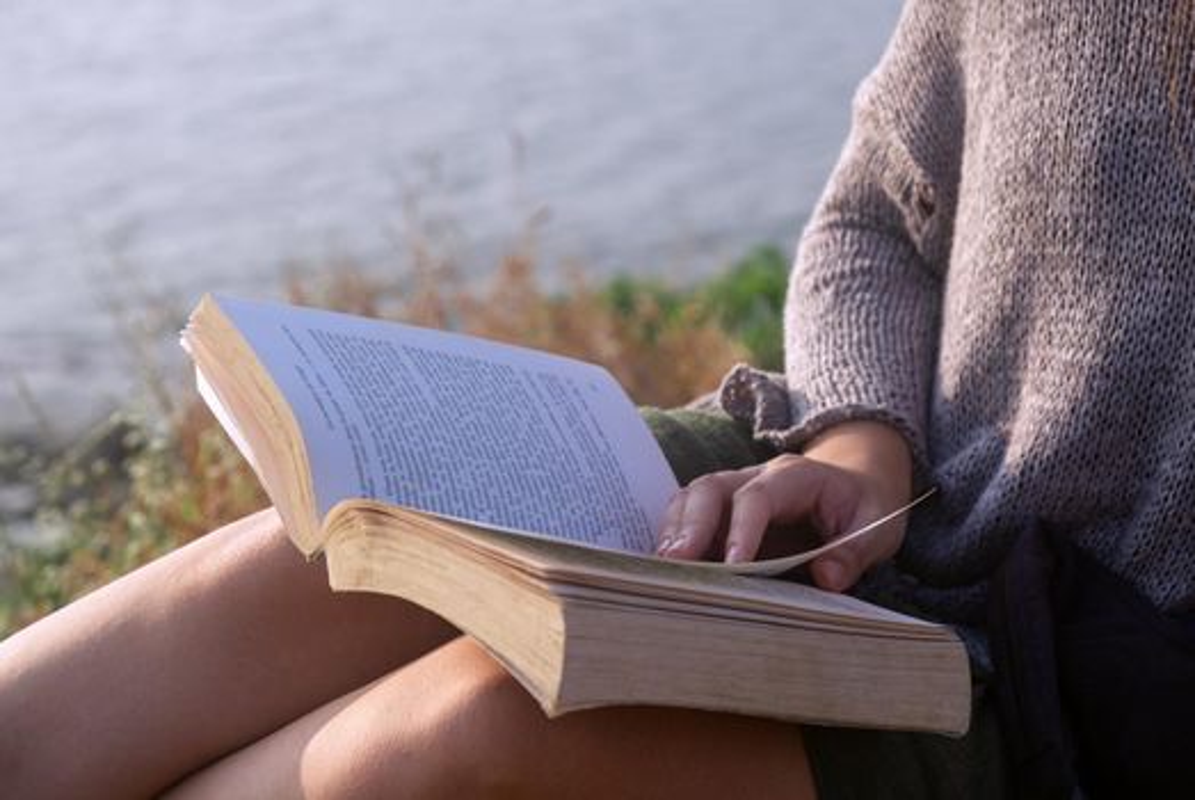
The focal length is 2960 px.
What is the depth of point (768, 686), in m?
1.088
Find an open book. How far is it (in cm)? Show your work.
Pixel: (540, 524)
Edge pixels: (183, 339), (958, 730)
Size in pixels = √((958 − 183)² + (730 − 339)²) = 868 px
Real size ≈ 34.0 cm
Distance from the camera = focal length × real size ÷ size in pixels = 2960 × 34.0 ÷ 868 = 115.9 cm
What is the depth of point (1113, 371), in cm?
129.7
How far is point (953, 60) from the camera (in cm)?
142.1
